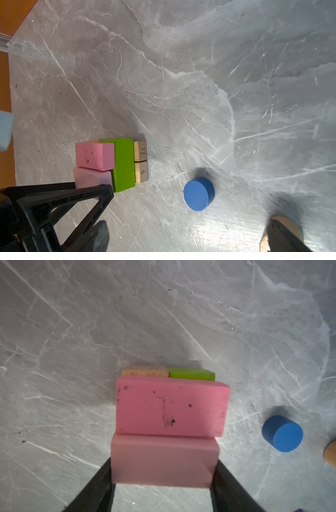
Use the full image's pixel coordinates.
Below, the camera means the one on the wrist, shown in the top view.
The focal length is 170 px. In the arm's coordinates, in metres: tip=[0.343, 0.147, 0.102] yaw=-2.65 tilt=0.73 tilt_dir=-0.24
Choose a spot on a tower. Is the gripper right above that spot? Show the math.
Tower: at (123, 163)
Where the gripper would land: (236, 186)
Error right in the image ≈ -0.128 m
Error up in the image ≈ 0.014 m
Image right, in the arm's axes = (cos(yaw), sin(yaw)) = (cos(-2.65), sin(-2.65)) = (-0.882, -0.472)
Image up, in the arm's axes = (-sin(yaw), cos(yaw)) = (0.472, -0.882)
Move = error right · image right + error up · image up = -0.128 · (-0.882, -0.472) + 0.014 · (0.472, -0.882) = (0.120, 0.048) m
Target = tip + move = (0.343, 0.147) + (0.120, 0.048) = (0.463, 0.195) m
Distance to move = √(0.120² + 0.048²) = 0.129 m
Lined up (within 0.02 m)? 0.129 ≥ 0.02, so no
